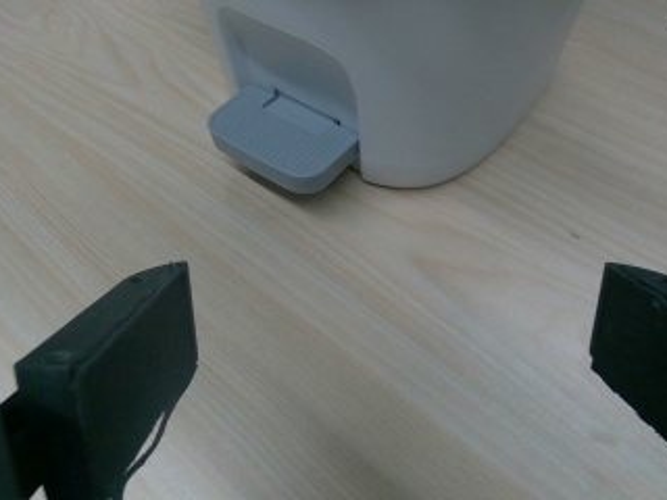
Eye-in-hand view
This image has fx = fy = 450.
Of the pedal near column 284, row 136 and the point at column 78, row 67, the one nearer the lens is the pedal near column 284, row 136.
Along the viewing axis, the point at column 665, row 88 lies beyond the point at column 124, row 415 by 18.5 centimetres.
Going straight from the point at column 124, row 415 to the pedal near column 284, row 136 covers 15.8 centimetres.
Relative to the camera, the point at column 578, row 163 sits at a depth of 22.7 centimetres.
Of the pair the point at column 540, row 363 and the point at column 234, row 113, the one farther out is the point at column 234, row 113.
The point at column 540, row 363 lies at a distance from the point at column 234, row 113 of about 17.5 centimetres.
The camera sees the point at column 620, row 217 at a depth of 20.8 centimetres.
